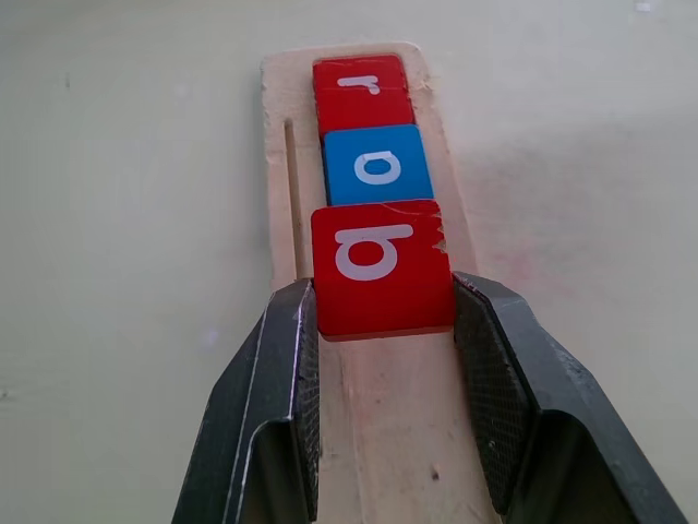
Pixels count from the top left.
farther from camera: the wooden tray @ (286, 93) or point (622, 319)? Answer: The wooden tray @ (286, 93).
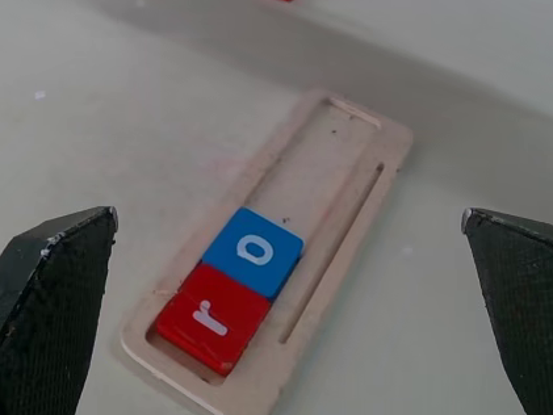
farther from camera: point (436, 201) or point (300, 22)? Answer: Point (300, 22).
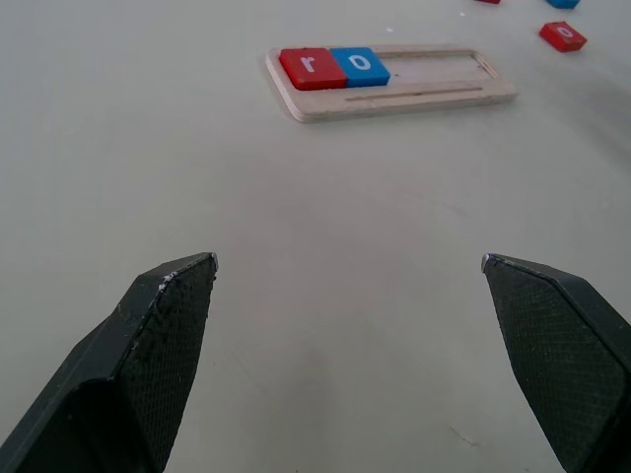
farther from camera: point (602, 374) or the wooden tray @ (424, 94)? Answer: The wooden tray @ (424, 94).
